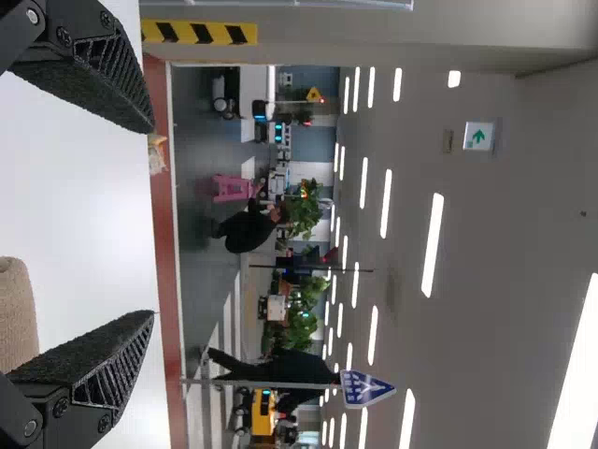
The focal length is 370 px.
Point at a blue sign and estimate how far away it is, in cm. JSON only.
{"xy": [366, 388], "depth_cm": 340.9}
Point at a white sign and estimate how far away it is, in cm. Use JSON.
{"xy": [480, 137], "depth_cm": 302.1}
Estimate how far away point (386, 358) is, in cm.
648.2
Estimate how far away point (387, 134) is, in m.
6.937
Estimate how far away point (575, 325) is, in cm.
215.4
